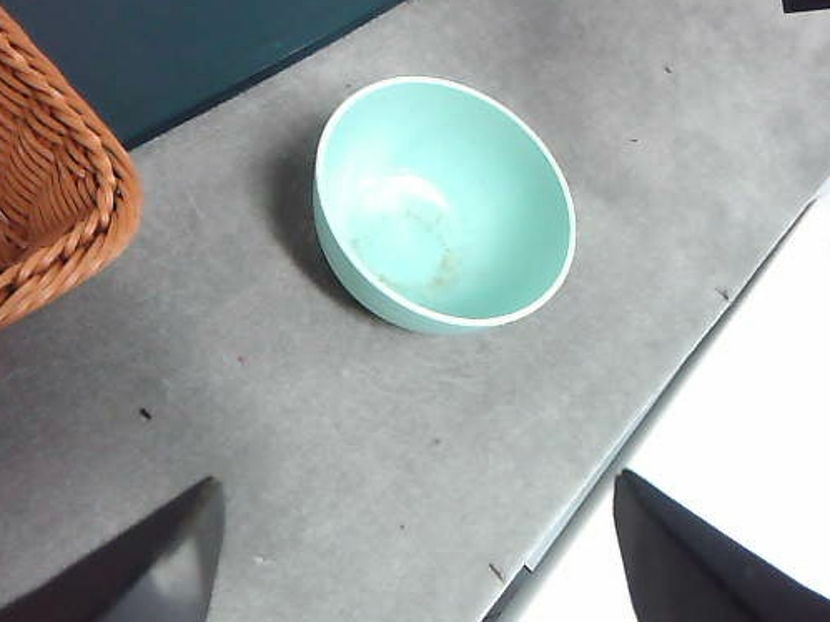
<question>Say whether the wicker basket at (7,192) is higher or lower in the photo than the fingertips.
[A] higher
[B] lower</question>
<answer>[A] higher</answer>
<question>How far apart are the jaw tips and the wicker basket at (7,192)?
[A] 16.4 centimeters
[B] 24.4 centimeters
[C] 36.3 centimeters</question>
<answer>[B] 24.4 centimeters</answer>
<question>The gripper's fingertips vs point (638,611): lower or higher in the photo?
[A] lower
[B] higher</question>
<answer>[B] higher</answer>
